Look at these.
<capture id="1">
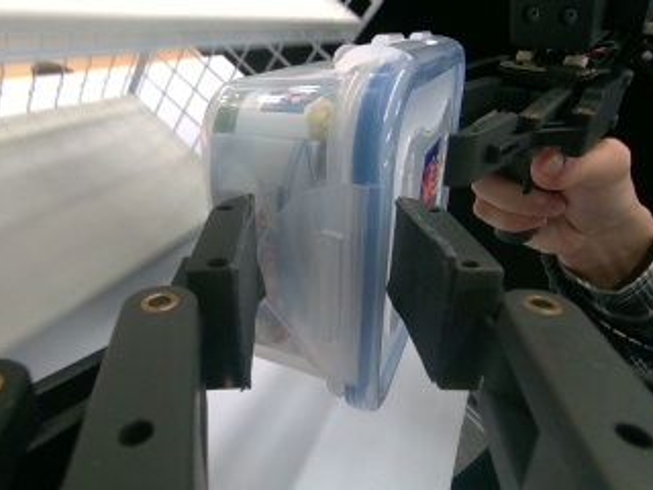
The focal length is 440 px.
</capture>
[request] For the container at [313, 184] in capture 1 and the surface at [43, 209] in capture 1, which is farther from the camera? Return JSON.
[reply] {"result": "surface at [43, 209] in capture 1"}
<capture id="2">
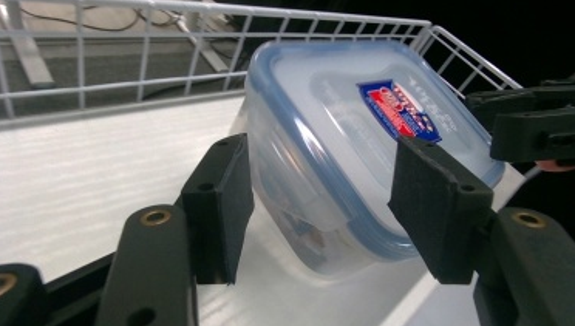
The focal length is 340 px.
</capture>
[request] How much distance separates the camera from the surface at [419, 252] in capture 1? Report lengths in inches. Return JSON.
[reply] {"result_in": 4}
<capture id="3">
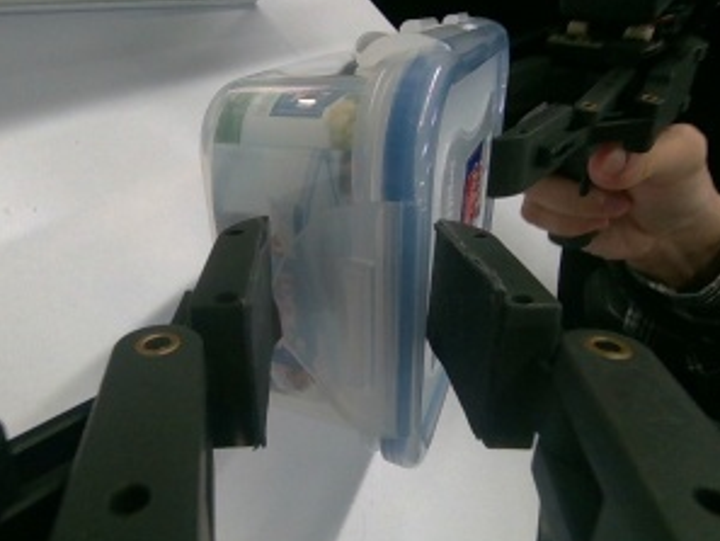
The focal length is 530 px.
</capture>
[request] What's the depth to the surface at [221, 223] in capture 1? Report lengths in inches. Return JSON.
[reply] {"result_in": 4}
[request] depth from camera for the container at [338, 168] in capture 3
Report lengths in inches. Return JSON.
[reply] {"result_in": 4}
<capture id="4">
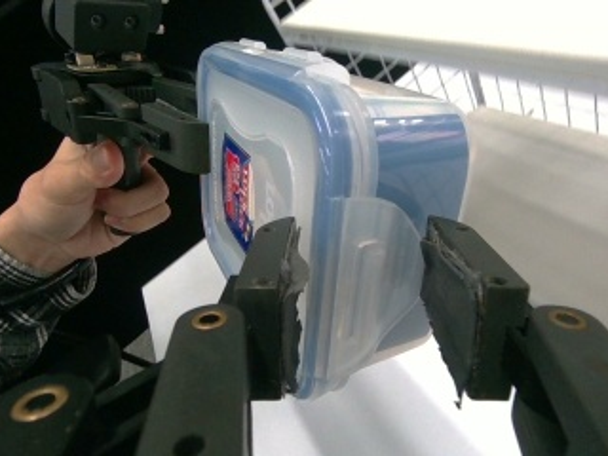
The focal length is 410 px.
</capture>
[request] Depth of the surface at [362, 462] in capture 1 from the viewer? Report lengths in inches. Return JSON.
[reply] {"result_in": 13}
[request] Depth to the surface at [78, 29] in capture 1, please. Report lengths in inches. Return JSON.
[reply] {"result_in": 5}
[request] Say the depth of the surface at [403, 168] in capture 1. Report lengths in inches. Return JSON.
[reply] {"result_in": 5}
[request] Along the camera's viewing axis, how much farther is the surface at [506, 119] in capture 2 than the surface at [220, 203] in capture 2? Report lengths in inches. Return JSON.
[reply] {"result_in": 3}
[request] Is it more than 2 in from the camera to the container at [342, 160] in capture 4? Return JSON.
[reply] {"result": true}
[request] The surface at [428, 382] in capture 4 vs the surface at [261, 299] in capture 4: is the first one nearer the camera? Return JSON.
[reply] {"result": false}
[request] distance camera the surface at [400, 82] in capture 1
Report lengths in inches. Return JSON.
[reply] {"result_in": 4}
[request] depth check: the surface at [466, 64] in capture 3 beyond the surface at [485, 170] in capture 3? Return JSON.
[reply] {"result": false}
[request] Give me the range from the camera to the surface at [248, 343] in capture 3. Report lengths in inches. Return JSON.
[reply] {"result_in": 3}
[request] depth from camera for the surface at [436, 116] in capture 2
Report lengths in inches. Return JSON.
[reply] {"result_in": 7}
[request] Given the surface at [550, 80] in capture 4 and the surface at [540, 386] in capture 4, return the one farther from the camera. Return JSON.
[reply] {"result": "surface at [550, 80] in capture 4"}
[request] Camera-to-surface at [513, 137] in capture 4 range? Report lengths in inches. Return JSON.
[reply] {"result_in": 15}
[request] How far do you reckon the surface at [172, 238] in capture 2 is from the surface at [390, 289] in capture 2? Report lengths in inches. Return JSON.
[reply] {"result_in": 4}
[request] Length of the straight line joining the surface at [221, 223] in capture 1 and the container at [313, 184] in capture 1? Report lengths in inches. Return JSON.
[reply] {"result_in": 1}
